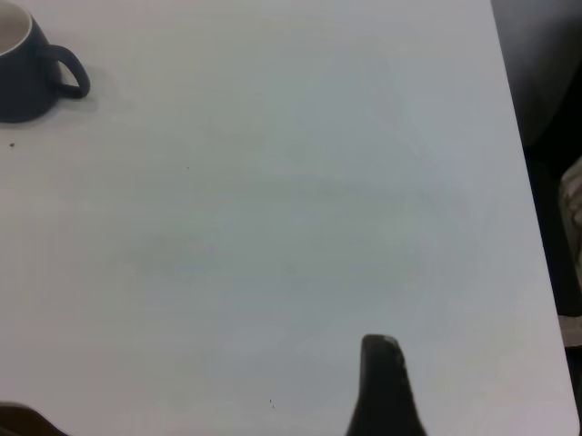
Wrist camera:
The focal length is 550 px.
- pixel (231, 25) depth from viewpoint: 64 centimeters
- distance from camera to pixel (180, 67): 61 centimeters
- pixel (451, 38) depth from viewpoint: 66 centimeters
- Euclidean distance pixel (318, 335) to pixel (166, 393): 13 centimeters
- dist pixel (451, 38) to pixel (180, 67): 32 centimeters
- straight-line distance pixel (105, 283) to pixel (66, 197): 10 centimeters
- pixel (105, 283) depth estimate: 48 centimeters
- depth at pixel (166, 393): 44 centimeters
